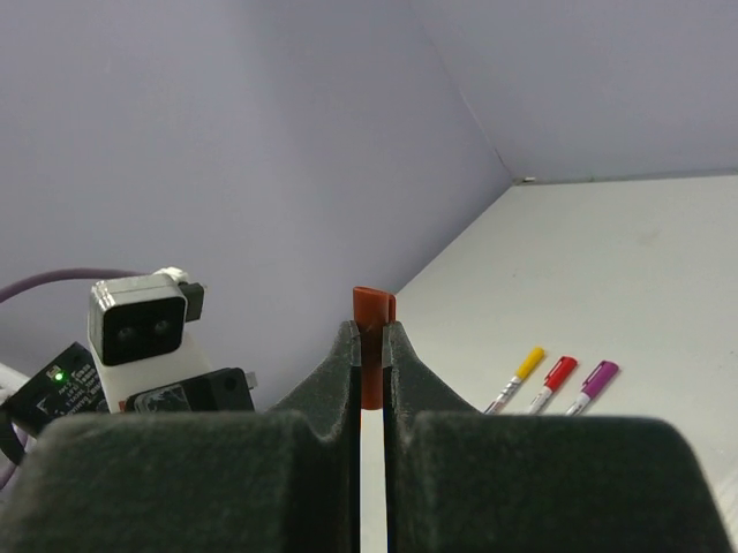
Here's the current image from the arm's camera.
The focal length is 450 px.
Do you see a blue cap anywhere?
No.
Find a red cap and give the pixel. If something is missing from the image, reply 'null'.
373,334
